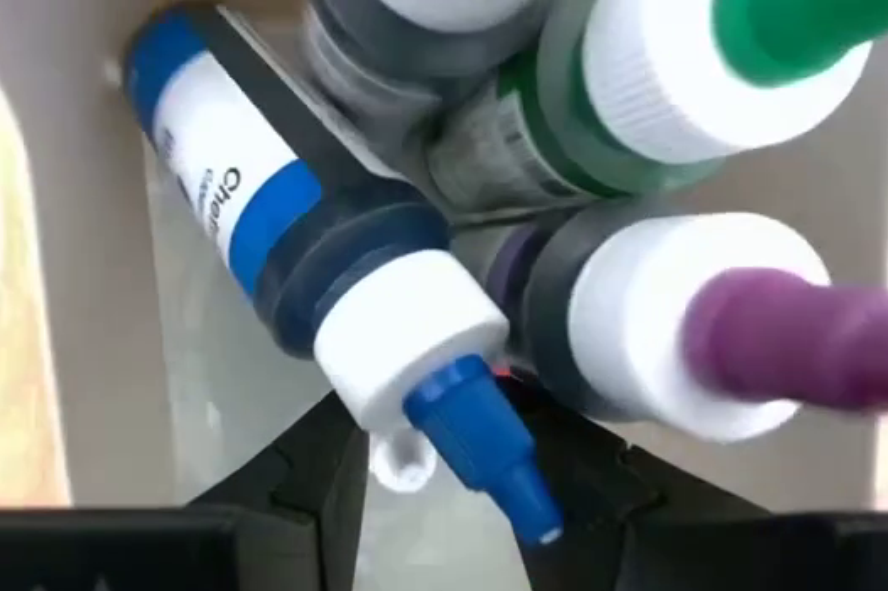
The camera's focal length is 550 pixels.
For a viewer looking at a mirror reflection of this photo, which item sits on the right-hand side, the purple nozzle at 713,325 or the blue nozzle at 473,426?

the blue nozzle

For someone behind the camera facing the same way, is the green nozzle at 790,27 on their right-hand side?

yes

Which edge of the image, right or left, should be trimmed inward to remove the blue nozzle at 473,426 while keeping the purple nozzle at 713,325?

left

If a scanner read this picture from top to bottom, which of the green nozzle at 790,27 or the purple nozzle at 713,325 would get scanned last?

the purple nozzle

